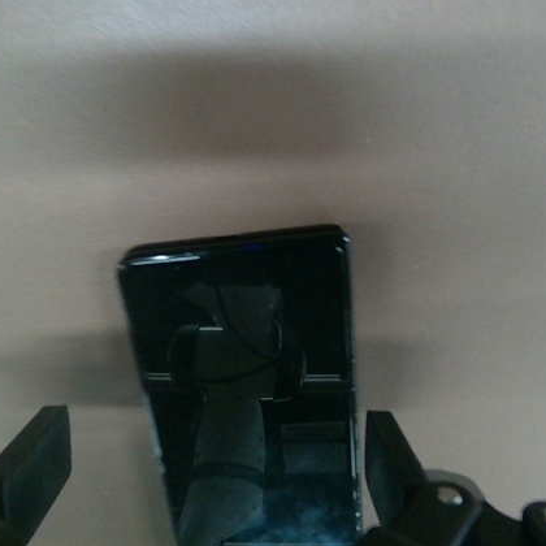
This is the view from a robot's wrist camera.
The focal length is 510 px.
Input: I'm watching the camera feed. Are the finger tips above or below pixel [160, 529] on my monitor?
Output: above
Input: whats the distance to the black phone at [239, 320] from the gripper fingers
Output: ~3.6 cm
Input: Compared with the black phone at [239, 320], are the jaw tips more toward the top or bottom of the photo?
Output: bottom
